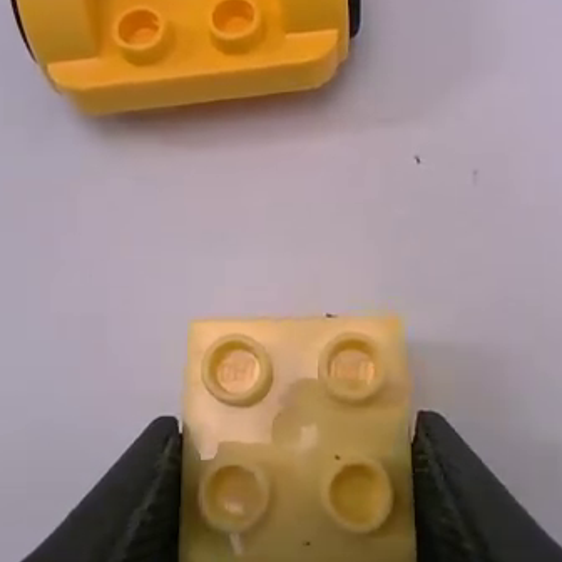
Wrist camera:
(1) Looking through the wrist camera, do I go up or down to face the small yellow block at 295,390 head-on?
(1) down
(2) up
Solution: (2) up
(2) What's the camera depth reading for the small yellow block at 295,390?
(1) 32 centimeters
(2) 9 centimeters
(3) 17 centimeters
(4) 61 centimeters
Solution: (2) 9 centimeters
